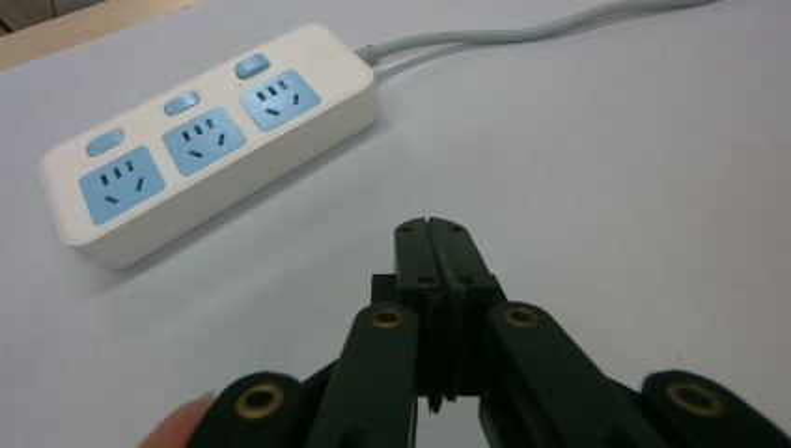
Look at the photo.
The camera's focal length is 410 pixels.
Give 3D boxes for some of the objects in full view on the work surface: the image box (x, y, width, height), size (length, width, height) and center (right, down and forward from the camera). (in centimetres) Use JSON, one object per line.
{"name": "white power strip", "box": [41, 24, 338, 245], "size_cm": [16.1, 7.1, 3.1], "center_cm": [-9.1, -4.5, 21.6]}

